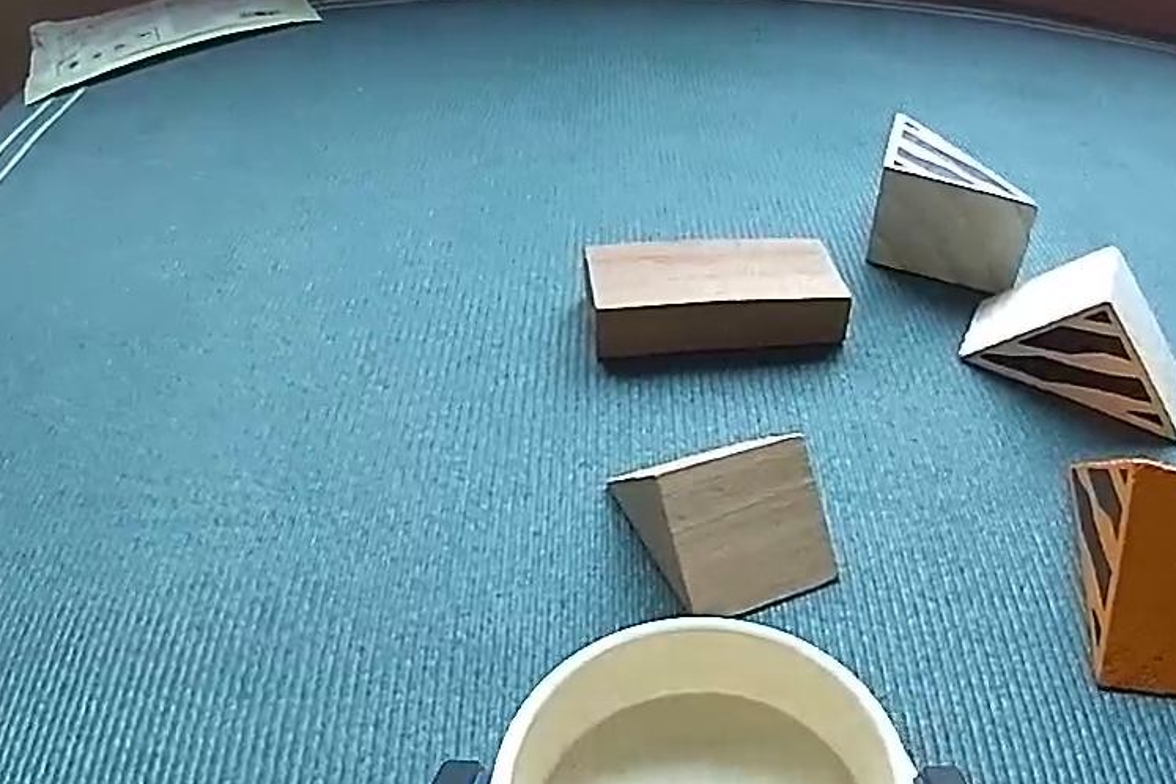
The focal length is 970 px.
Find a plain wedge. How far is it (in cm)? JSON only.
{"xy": [731, 525], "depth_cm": 16.7}
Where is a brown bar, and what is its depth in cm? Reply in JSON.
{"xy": [718, 298], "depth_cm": 21.1}
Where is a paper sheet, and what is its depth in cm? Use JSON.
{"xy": [164, 25], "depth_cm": 37.0}
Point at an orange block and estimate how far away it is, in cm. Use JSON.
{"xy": [1165, 575], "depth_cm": 16.0}
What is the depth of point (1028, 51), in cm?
41.7
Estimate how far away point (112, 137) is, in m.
0.30
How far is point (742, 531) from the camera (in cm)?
16.8
